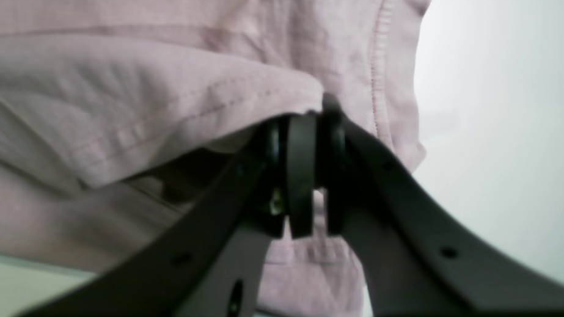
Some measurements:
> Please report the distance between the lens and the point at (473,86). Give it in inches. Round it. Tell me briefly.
The depth is 9 inches.
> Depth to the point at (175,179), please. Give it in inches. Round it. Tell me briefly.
Around 6 inches.
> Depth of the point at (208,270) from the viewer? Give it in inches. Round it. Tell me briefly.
Somewhere near 2 inches.
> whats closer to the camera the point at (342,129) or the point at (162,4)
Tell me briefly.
That's the point at (342,129).
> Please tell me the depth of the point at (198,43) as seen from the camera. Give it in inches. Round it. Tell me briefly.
I'd say 6 inches.
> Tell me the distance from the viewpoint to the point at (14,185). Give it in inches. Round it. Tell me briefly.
The depth is 6 inches.
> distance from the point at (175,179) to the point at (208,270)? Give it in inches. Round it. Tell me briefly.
Roughly 4 inches.
